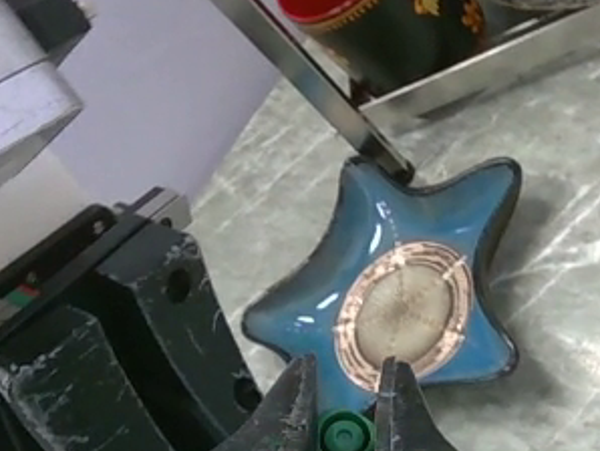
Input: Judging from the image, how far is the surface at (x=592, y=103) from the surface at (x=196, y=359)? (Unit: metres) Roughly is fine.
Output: 0.40m
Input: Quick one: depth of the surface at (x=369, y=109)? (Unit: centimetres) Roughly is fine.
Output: 58cm
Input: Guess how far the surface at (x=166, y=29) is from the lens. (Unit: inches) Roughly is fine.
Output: 28in
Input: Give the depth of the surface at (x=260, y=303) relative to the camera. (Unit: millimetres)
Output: 558mm
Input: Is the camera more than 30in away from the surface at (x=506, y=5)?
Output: No
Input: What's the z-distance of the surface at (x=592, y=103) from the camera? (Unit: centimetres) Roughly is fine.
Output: 50cm
